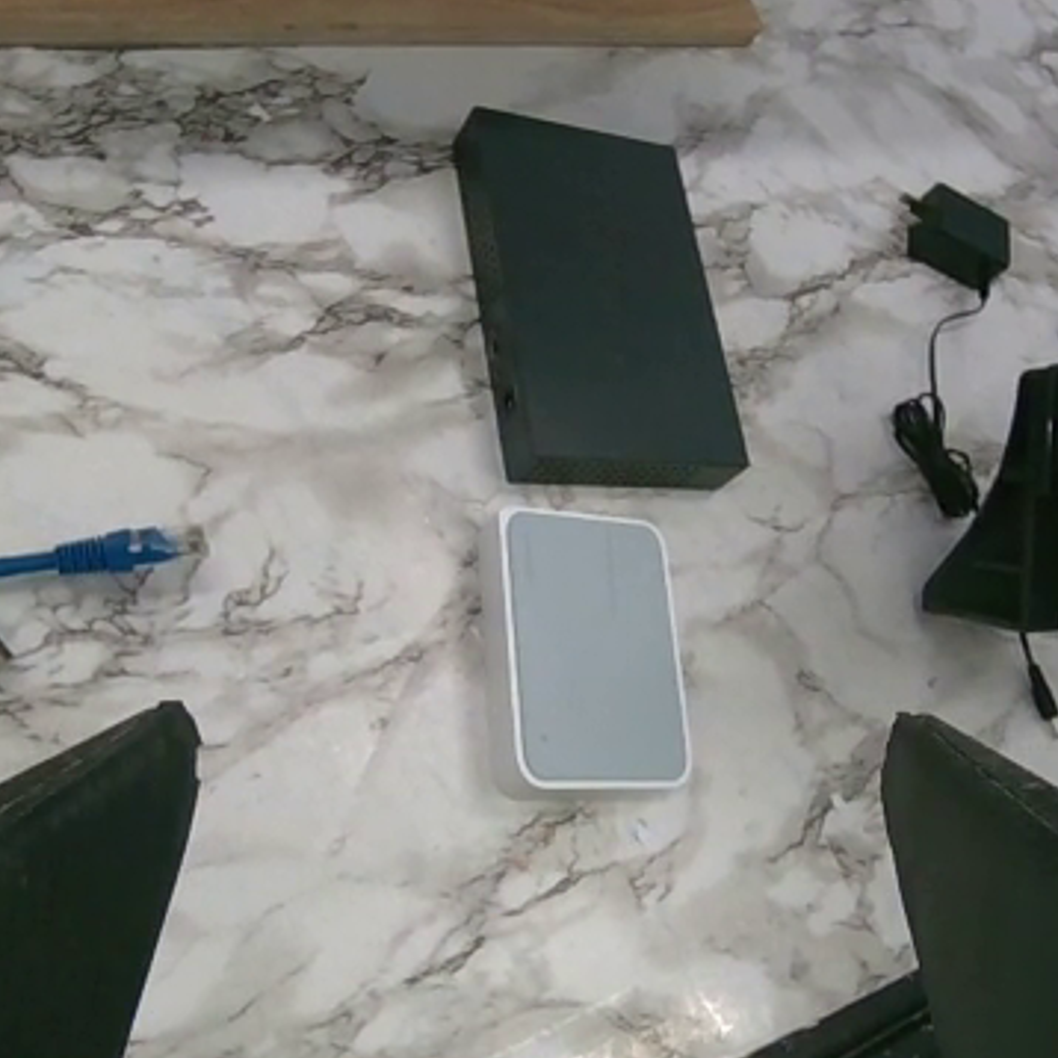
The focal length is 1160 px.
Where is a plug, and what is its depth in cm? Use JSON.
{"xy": [964, 240], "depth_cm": 60.0}
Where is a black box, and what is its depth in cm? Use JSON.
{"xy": [610, 373], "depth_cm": 45.8}
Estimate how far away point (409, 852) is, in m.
0.383
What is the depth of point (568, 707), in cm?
40.3
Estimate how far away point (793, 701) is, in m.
0.477
